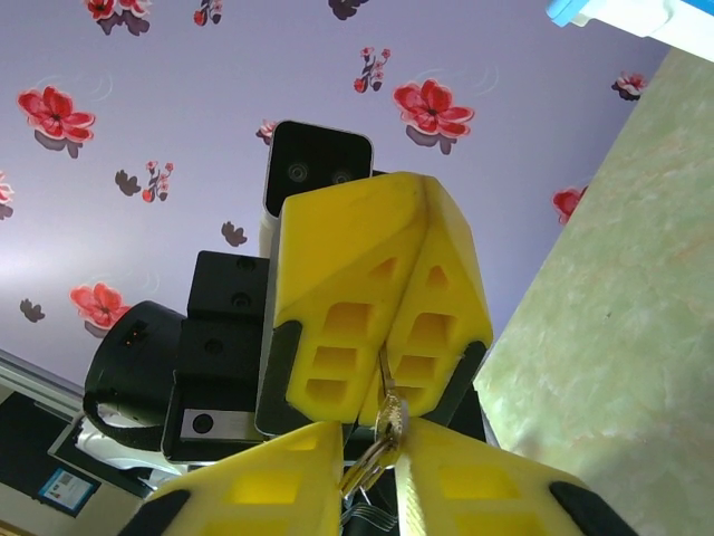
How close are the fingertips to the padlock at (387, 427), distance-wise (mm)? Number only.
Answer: 8
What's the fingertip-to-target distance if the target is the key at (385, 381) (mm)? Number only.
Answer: 13
